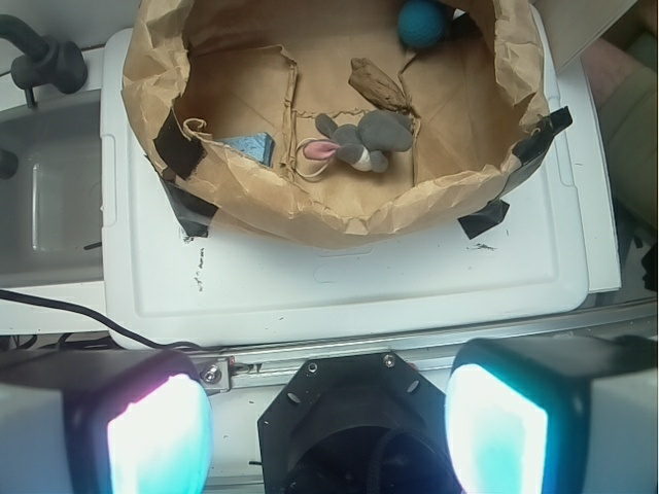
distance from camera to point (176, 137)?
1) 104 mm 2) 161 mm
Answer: 2
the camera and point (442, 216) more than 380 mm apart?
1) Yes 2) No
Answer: 2
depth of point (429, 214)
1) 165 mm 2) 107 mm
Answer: 1
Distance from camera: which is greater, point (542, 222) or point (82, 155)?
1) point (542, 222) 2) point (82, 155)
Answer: 2
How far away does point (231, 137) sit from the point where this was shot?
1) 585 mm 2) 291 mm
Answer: 2
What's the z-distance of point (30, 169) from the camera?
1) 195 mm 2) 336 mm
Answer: 2
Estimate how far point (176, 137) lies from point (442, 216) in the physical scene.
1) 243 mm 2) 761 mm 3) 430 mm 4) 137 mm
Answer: 4
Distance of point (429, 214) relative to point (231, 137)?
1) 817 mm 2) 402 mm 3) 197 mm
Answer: 3
